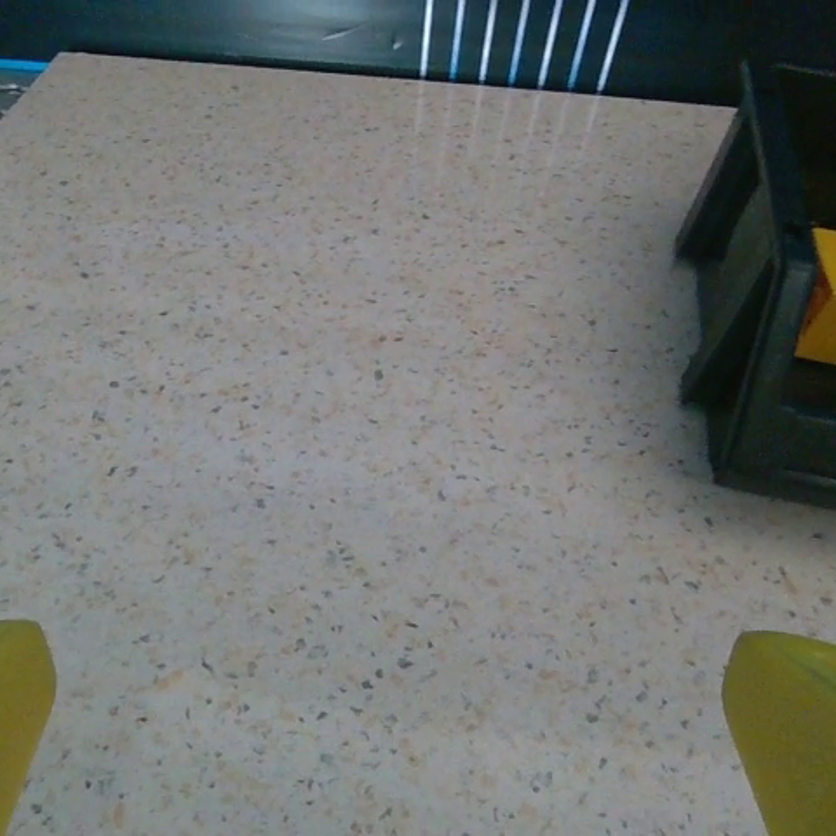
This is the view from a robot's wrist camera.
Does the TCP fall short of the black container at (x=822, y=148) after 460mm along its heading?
no

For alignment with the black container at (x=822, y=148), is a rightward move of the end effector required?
yes

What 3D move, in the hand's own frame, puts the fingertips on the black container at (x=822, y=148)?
right by 181mm, up by 45mm, forward by 237mm

